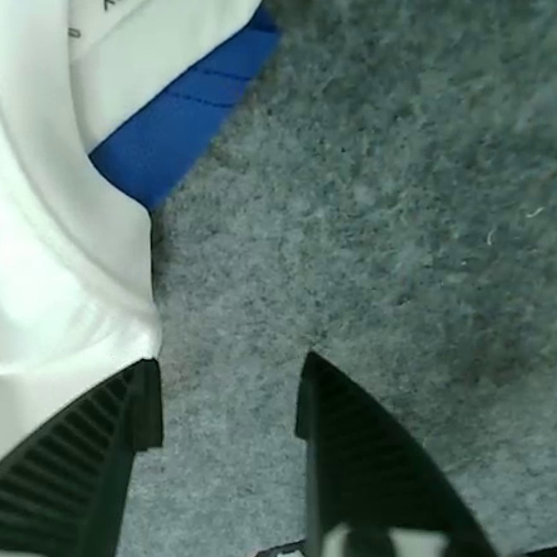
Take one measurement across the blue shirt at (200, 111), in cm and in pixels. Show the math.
Actual size ≈ 4.7 cm
Endpoints: (115, 186), (273, 49)
Apparent size = √((273 − 115)² + (186 − 49)²) = 209 px
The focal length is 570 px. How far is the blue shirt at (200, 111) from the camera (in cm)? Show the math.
Distance from the camera = focal length × actual size ÷ apparent size = 570 × 4.7 ÷ 209 = 12.8 cm
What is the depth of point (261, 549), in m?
0.24
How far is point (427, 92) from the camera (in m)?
0.15
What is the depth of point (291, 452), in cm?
21.5
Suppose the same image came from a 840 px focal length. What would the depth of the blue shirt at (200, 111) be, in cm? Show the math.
Distance from the camera = focal length × actual size ÷ apparent size = 840 × 4.7 ÷ 209 = 18.9 cm
